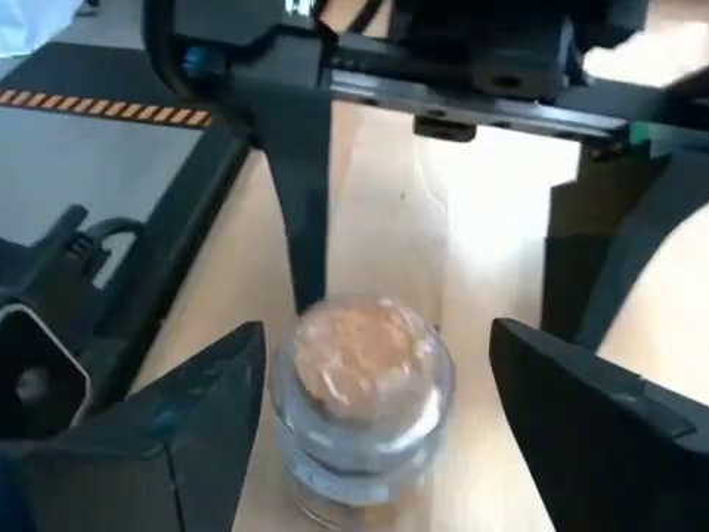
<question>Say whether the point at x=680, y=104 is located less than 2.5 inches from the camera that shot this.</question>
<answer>no</answer>
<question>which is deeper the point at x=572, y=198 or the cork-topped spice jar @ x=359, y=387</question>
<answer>the point at x=572, y=198</answer>
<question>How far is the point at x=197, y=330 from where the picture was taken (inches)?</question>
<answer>roughly 6.3 inches</answer>
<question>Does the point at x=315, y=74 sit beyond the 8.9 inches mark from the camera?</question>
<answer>no</answer>
